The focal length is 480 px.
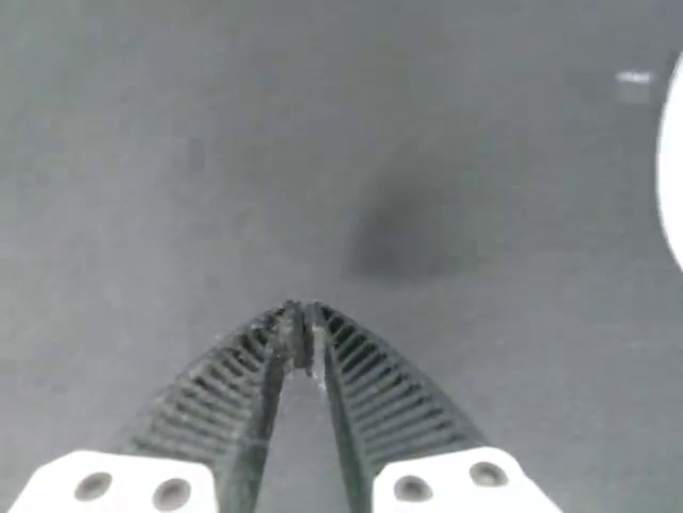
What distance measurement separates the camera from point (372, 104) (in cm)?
12.5

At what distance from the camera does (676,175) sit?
12.3cm

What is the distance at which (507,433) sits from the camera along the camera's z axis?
14.9 centimetres

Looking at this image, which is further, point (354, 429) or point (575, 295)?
point (575, 295)

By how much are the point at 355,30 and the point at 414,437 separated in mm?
94

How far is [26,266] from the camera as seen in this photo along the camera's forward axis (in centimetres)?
14.0

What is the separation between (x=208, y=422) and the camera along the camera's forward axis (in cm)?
8.5

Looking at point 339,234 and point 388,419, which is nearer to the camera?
point 388,419

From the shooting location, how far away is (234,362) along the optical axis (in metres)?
0.099

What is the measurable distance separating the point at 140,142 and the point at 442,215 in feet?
0.274

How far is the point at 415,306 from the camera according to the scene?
13.9 cm

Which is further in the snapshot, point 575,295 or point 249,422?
point 575,295

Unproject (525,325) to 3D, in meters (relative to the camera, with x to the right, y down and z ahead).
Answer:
(0.054, 0.022, 0.139)

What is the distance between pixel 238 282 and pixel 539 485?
0.114m

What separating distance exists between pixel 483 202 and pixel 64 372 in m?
0.135

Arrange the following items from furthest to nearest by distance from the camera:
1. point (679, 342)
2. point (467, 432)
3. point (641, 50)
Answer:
point (679, 342) → point (641, 50) → point (467, 432)

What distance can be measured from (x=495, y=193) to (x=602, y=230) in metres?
0.030

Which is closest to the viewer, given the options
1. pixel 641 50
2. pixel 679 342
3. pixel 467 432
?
pixel 467 432

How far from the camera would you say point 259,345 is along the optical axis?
106 mm

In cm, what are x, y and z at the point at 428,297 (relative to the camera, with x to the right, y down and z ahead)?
(2.7, 1.4, 13.8)

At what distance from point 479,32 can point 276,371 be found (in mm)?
94

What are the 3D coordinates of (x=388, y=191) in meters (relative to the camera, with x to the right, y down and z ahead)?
(0.015, -0.016, 0.131)

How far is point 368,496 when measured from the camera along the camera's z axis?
0.249ft
